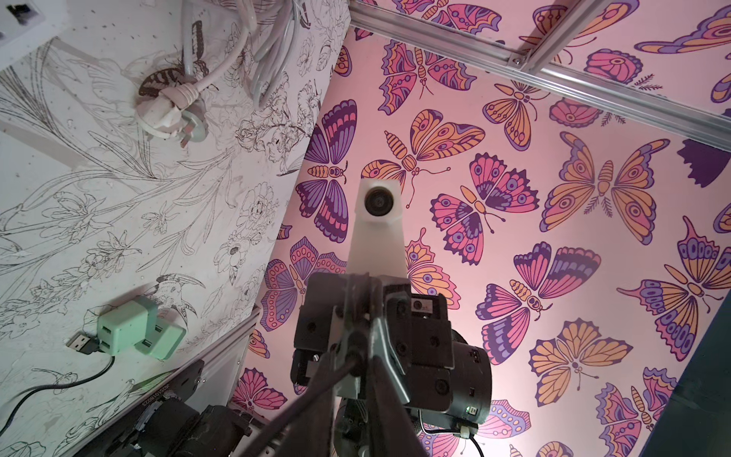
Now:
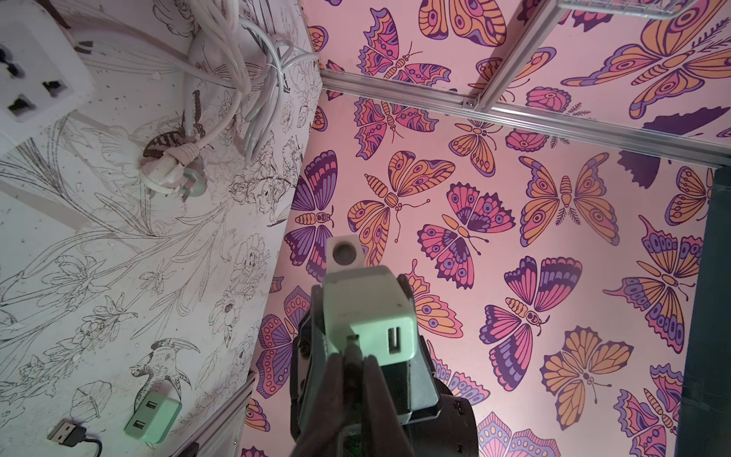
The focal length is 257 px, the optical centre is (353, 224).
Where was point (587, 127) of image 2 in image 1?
[652, 106]
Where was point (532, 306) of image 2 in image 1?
[536, 292]
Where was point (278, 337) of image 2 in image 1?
[283, 281]
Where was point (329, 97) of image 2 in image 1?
[357, 36]
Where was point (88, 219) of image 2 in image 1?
[83, 157]
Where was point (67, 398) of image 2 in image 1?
[79, 316]
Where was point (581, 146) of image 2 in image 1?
[639, 127]
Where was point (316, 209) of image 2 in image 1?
[329, 162]
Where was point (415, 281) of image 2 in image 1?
[421, 249]
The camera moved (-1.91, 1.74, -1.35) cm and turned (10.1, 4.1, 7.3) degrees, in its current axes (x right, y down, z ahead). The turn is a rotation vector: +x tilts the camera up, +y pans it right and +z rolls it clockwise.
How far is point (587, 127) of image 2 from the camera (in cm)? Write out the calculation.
In image 1: (652, 106)
Lens distortion: small, but non-square pixels can throw off triangulation
Depth by eye ≈ 60.4 cm
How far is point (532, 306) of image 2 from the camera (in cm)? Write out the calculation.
In image 1: (536, 292)
Lens distortion: small
With the camera's turn undone = (536, 292) rotated by (-10.1, -4.1, -7.3) degrees = (529, 315)
Shift in y = 315 - 306 = 9 px, too small to triangulate
Depth by eye ≈ 59.9 cm
